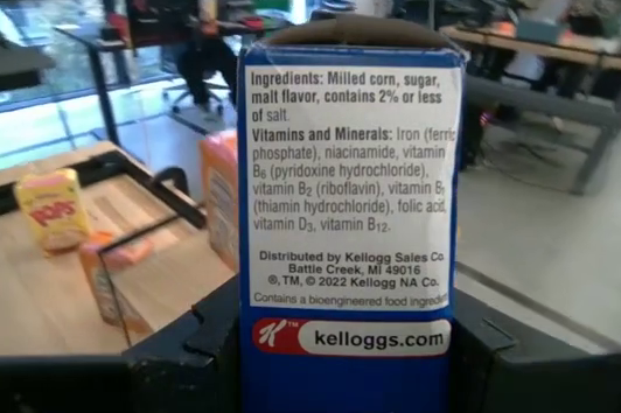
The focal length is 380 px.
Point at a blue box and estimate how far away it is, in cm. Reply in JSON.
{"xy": [350, 109], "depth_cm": 6.5}
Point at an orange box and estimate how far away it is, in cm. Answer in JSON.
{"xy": [217, 146], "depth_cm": 31.2}
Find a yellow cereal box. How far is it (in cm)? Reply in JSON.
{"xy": [47, 193], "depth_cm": 53.3}
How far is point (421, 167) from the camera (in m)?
0.066
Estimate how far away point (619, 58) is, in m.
2.057
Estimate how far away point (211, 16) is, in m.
2.534
